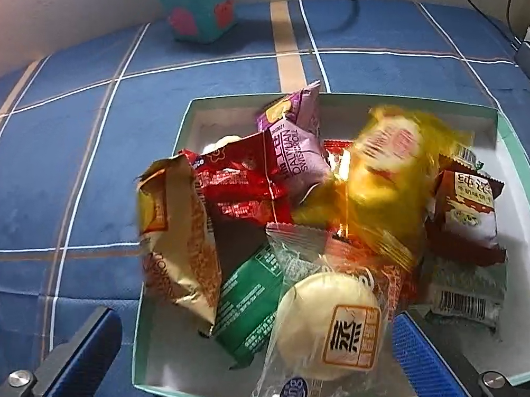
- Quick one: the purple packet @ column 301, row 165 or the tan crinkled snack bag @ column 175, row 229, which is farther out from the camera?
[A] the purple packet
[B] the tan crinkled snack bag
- [A] the purple packet
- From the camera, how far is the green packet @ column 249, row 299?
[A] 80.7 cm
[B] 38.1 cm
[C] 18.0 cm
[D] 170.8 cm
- [C] 18.0 cm
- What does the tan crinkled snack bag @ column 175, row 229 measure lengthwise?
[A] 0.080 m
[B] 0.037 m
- [A] 0.080 m
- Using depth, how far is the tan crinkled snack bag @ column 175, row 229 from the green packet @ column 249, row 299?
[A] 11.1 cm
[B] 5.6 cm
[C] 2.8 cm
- [B] 5.6 cm
